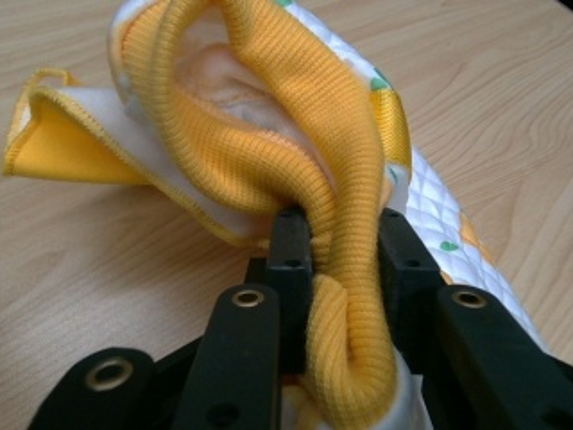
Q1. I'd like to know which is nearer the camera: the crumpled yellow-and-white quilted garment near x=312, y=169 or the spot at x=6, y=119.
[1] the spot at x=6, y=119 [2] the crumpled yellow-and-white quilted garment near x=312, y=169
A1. [2]

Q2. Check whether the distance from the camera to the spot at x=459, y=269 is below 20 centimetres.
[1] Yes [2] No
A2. [1]

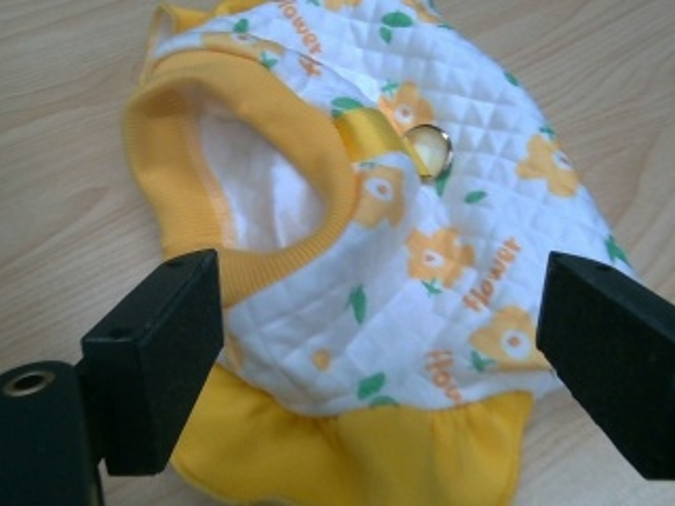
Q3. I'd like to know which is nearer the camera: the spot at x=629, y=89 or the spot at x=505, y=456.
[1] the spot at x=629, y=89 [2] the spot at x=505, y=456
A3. [2]

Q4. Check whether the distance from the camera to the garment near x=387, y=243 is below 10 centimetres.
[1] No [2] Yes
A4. [1]

